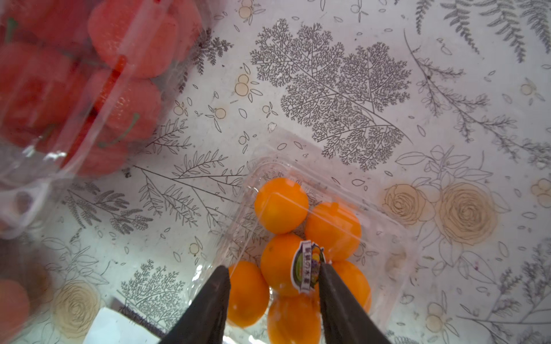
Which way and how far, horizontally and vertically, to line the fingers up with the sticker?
1.6 cm to the right, 0.4 cm up
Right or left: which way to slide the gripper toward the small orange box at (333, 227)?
right
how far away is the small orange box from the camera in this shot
11.2 cm
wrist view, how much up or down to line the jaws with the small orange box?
1.0 cm up
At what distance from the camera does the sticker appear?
9.6 cm
